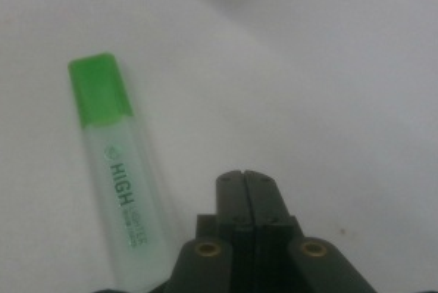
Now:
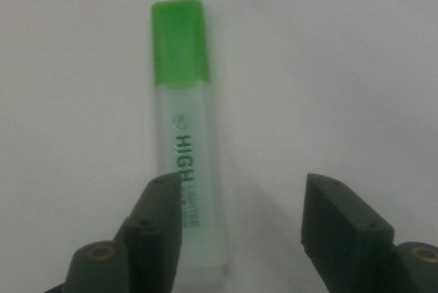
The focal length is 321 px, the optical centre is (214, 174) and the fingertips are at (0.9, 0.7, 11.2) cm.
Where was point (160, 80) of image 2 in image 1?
[87, 121]
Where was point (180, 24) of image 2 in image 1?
[100, 71]
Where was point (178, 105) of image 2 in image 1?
[107, 139]
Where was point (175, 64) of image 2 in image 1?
[98, 104]
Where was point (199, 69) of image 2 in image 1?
[121, 107]
